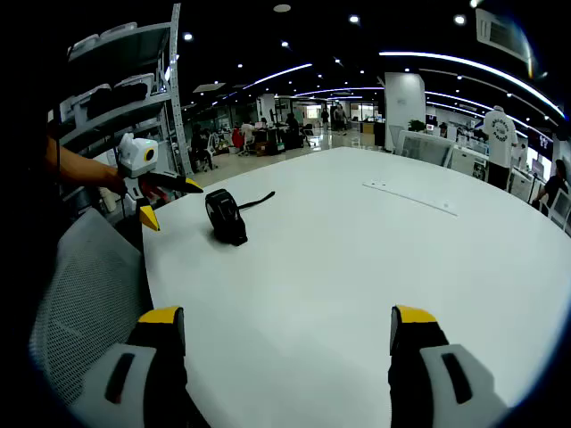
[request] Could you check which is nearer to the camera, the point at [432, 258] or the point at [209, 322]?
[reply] point at [209, 322]
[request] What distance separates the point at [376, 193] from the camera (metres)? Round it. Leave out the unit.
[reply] 0.47
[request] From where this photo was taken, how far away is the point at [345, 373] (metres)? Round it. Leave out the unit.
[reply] 0.13
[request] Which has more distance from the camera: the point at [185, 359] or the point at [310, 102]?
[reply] point at [310, 102]
